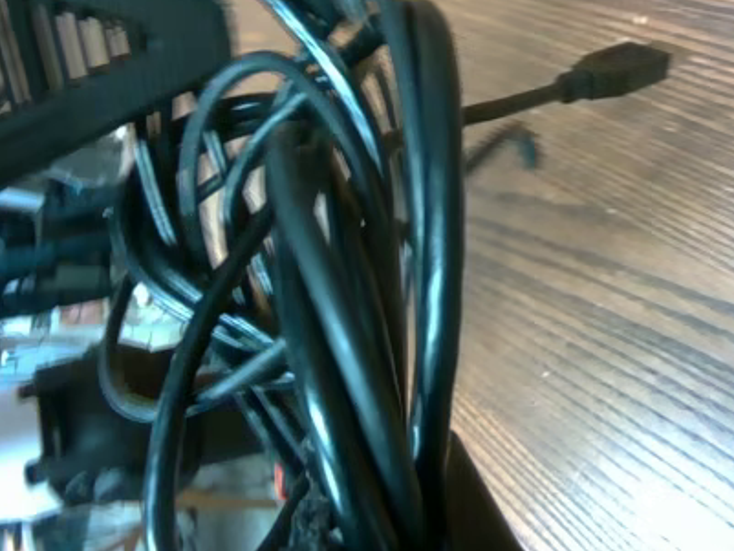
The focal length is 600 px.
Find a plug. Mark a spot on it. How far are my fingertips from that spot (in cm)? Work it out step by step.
Where the fingertips would meet: pixel (410, 458), depth: about 9.5 cm
Plug: pixel (623, 68), depth: about 24.5 cm
Ahead = object depth - fingertip depth = 24.5 - 9.5 = 15.0 cm
Right of the fingertips: about 8.7 cm
Down from the fingertips: about -10.6 cm
Distance = sqrt(ahead^2 + right^2 + down^2) = sqrt(15.0^2 + 8.7^2 + (-10.6)^2) = 20.3 cm
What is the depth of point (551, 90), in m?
0.266
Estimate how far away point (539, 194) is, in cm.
28.1
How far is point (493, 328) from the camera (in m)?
0.302
